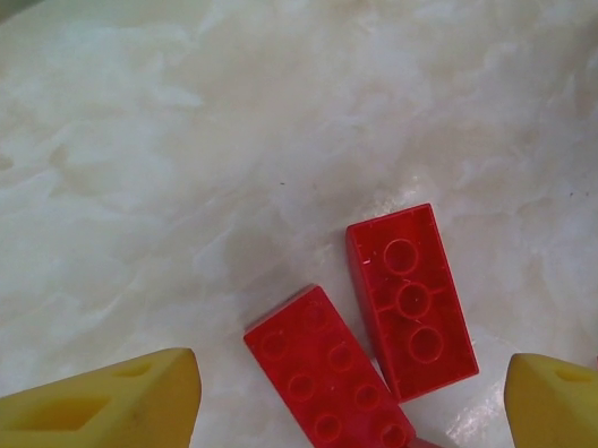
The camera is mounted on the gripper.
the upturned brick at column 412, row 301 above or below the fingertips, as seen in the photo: above
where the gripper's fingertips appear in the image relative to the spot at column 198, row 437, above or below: above
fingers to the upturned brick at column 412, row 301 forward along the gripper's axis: 0.059 meters
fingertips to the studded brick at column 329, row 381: 0.008 meters to the left / 0.047 meters down / 0.042 meters forward
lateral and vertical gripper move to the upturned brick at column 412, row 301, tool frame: 0.021 meters to the right / 0.026 meters down
